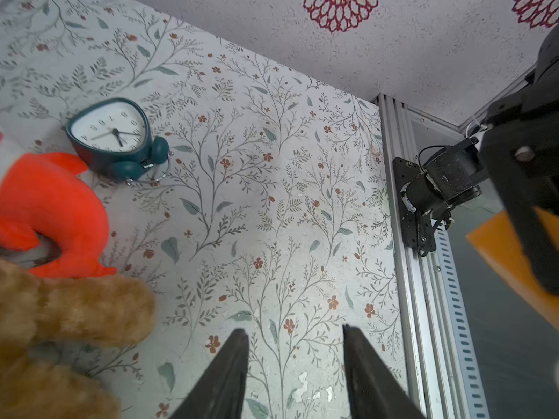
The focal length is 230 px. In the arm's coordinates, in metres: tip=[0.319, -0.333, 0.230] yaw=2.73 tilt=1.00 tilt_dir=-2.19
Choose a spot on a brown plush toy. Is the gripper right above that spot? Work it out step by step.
Brown plush toy: at (101, 311)
Going straight down, the gripper lands at: (245, 341)
Error right in the picture ≈ -0.131 m
Error up in the picture ≈ 0.021 m
Picture right, in the arm's axes = (cos(yaw), sin(yaw)) = (cos(2.73), sin(2.73)) = (-0.916, 0.400)
Picture up, in the arm's axes = (-sin(yaw), cos(yaw)) = (-0.400, -0.916)
Move = error right · picture right + error up · picture up = -0.131 · (-0.916, 0.400) + 0.021 · (-0.400, -0.916) = (0.112, -0.072) m
New position = tip + move = (0.319, -0.333) + (0.112, -0.072) = (0.431, -0.405) m
Length of the move = √(0.112² + (-0.072)²) = 0.133 m
Lined up (within 0.02 m)? 0.133 ≥ 0.02, so no
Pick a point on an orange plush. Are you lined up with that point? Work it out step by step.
Orange plush: at (36, 195)
Going straight down, the gripper lands at: (245, 341)
Error right in the picture ≈ -0.211 m
Error up in the picture ≈ 0.112 m
Picture right, in the arm's axes = (cos(yaw), sin(yaw)) = (cos(2.73), sin(2.73)) = (-0.916, 0.400)
Picture up, in the arm's axes = (-sin(yaw), cos(yaw)) = (-0.400, -0.916)
Move = error right · picture right + error up · picture up = -0.211 · (-0.916, 0.400) + 0.112 · (-0.400, -0.916) = (0.148, -0.187) m
New position = tip + move = (0.319, -0.333) + (0.148, -0.187) = (0.467, -0.520) m
Length of the move = √(0.148² + (-0.187)²) = 0.238 m
Lined up (within 0.02 m)? 0.238 ≥ 0.02, so no
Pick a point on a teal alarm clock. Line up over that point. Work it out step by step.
Teal alarm clock: at (108, 131)
Going straight down, the gripper lands at: (245, 341)
Error right in the picture ≈ -0.191 m
Error up in the picture ≈ 0.207 m
Picture right, in the arm's axes = (cos(yaw), sin(yaw)) = (cos(2.73), sin(2.73)) = (-0.916, 0.400)
Picture up, in the arm's axes = (-sin(yaw), cos(yaw)) = (-0.400, -0.916)
Move = error right · picture right + error up · picture up = -0.191 · (-0.916, 0.400) + 0.207 · (-0.400, -0.916) = (0.092, -0.266) m
New position = tip + move = (0.319, -0.333) + (0.092, -0.266) = (0.411, -0.599) m
Length of the move = √(0.092² + (-0.266)²) = 0.281 m
Already lined up (within 0.02 m)? 0.281 ≥ 0.02, so no
